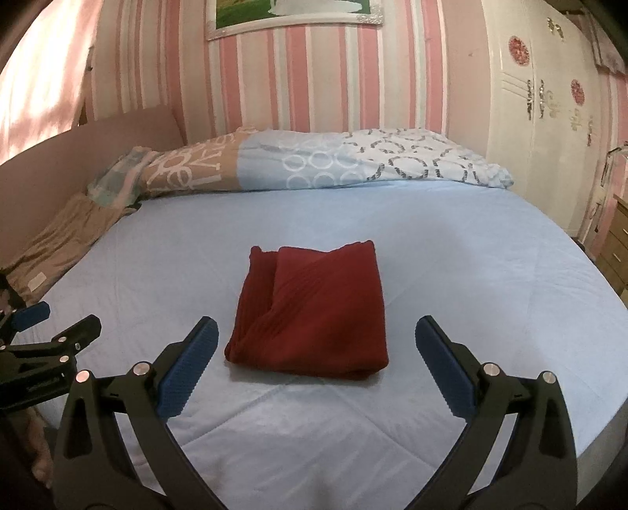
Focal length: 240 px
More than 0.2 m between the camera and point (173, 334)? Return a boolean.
True

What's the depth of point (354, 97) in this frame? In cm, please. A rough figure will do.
153 cm

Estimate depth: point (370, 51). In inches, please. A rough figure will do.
51 in

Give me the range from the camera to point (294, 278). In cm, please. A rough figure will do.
37 cm

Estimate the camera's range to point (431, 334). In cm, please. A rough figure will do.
9 cm

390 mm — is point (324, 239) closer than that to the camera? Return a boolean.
False

